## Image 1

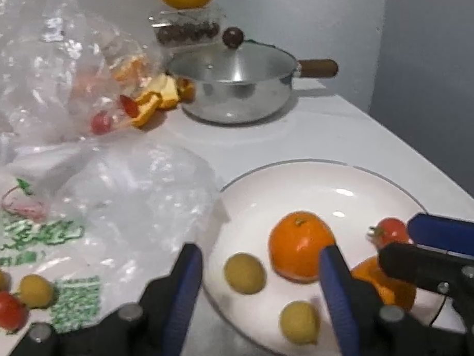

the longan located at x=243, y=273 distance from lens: 18.9 cm
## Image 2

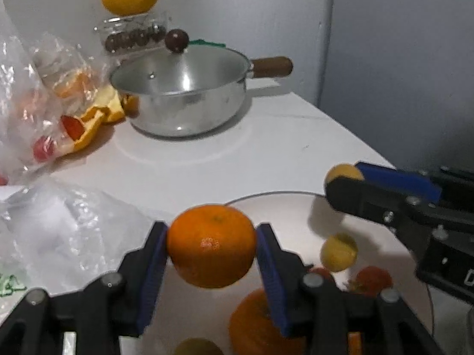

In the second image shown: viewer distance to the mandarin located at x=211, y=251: 10.0 cm
